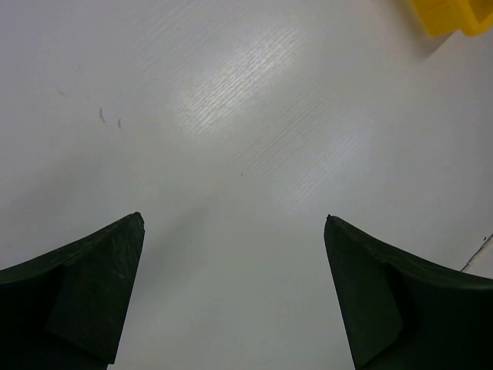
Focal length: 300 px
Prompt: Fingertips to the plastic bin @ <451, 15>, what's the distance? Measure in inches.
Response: 14.4

